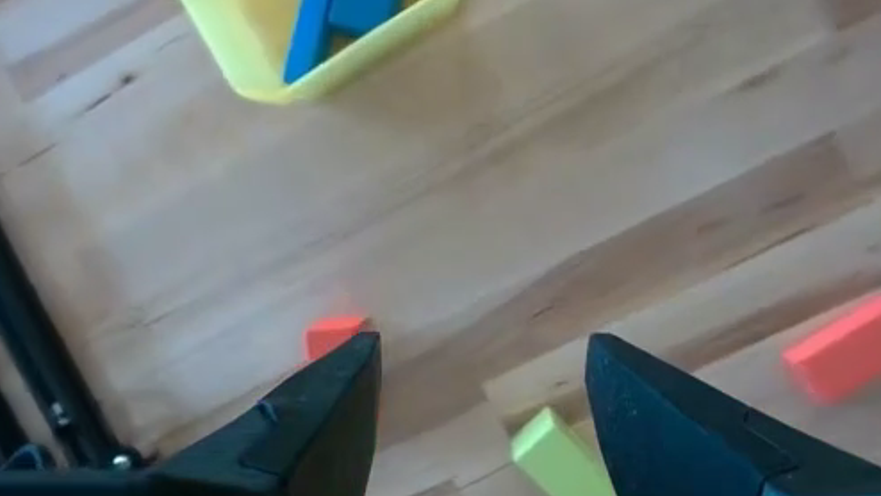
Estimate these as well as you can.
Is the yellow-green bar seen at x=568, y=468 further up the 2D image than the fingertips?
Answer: no
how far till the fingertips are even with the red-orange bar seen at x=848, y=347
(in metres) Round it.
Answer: 0.17 m
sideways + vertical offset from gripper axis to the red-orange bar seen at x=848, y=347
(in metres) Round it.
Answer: 0.20 m right; 0.09 m down
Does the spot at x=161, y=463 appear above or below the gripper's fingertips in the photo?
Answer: below
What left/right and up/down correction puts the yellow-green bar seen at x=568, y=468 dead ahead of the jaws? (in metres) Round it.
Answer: 0.06 m right; 0.16 m down
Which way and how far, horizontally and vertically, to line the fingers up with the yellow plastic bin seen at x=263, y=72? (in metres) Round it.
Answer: 0.11 m left; 0.05 m up
